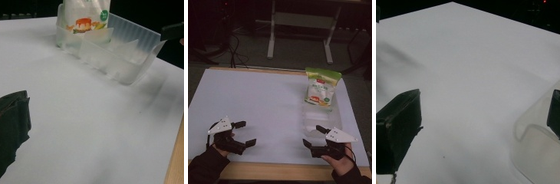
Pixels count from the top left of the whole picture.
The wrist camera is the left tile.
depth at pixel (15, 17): 2.33m
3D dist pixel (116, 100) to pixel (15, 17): 2.55m
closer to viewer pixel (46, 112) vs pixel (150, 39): pixel (46, 112)
